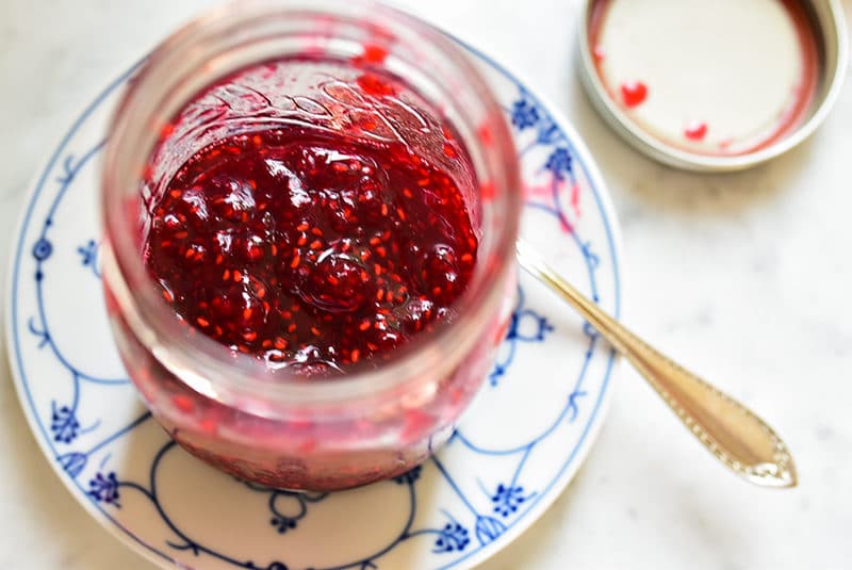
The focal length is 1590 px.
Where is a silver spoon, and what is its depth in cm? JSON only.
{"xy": [684, 391], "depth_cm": 36.5}
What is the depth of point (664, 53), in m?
0.407
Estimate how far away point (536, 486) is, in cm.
35.3
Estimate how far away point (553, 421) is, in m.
0.356
